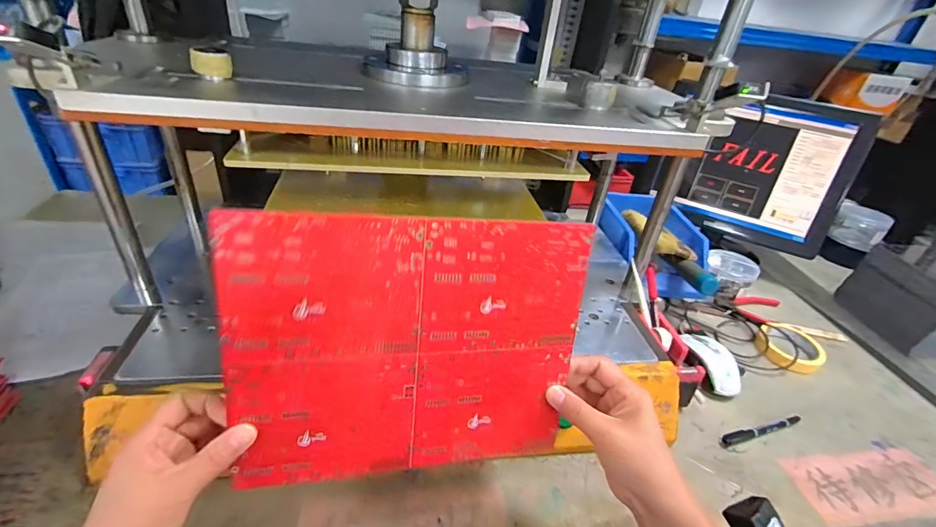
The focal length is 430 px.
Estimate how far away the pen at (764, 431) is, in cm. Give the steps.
Edges: (719, 443), (801, 418)
True size across the view ≈ 11.4 cm
Apparent size = √((801 - 719)² + (443 - 418)²) = 86 px
Distance from the camera = focal length · true size / apparent size = 430 · 11.4 / 86 = 57.0 cm
